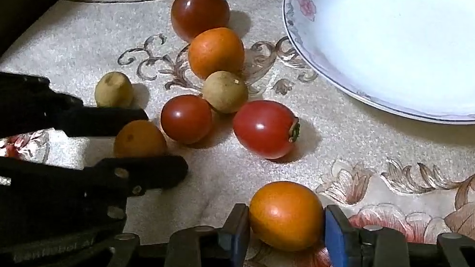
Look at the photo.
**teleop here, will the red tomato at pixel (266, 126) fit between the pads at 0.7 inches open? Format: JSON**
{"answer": false}

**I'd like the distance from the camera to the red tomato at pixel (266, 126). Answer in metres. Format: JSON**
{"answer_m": 0.176}

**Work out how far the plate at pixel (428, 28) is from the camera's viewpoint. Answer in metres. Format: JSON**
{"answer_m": 0.220}

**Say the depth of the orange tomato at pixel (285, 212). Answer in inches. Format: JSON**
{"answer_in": 5.1}

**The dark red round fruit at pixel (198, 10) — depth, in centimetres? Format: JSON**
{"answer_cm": 22.1}

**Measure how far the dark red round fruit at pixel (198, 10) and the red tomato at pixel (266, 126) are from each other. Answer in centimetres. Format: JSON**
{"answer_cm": 10.0}

